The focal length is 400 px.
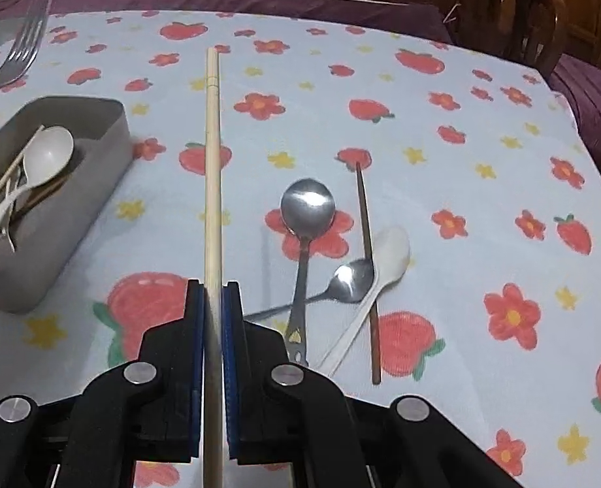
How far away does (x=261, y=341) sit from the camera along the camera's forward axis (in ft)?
0.32

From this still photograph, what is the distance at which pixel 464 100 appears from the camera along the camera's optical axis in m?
0.49

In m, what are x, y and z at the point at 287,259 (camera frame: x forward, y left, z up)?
(0.299, 0.010, -0.011)

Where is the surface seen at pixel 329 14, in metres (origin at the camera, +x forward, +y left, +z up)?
(0.957, -0.104, 0.607)

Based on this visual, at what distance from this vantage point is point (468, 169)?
0.39 m

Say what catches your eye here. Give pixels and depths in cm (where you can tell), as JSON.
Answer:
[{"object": "box", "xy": [97, 174], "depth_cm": 29.1}, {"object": "white plastic spoon", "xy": [389, 255], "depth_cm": 29.3}, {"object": "strawberry-and-flower cloth", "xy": [507, 213], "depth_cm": 35.2}, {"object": "small steel spoon", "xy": [351, 282], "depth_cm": 27.7}, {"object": "pale wooden chopstick", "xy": [211, 160]}, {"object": "large steel spoon", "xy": [306, 205], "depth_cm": 31.0}]

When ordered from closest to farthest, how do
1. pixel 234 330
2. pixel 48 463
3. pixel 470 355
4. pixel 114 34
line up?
pixel 48 463, pixel 234 330, pixel 470 355, pixel 114 34

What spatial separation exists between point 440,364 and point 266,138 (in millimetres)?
264

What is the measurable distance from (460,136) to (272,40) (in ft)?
1.04

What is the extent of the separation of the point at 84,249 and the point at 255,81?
11.77 inches

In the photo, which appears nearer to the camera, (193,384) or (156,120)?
(193,384)

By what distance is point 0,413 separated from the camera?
0.06m

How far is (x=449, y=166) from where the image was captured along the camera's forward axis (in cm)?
38.9

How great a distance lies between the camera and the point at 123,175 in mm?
339

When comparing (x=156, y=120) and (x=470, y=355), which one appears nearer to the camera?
(x=470, y=355)

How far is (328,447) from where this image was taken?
0.213 ft

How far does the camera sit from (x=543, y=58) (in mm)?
663

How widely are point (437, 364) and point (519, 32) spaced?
35.24 inches
